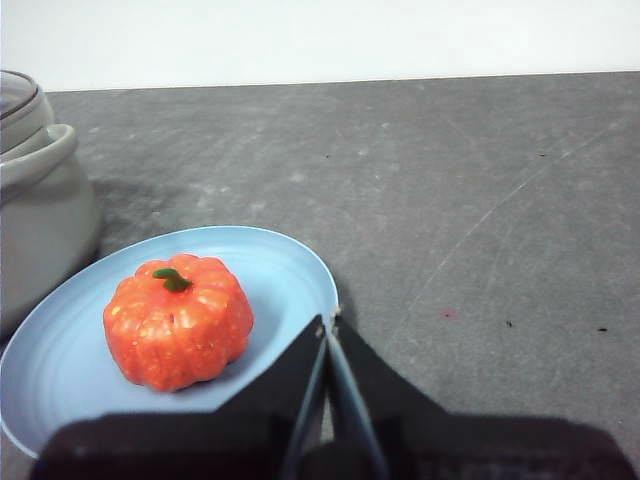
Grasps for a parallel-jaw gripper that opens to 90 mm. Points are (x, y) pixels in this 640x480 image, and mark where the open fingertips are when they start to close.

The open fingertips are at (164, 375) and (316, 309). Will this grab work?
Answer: No

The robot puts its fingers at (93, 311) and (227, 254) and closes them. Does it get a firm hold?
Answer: No

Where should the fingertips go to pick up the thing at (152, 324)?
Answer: [[92, 348], [251, 284]]

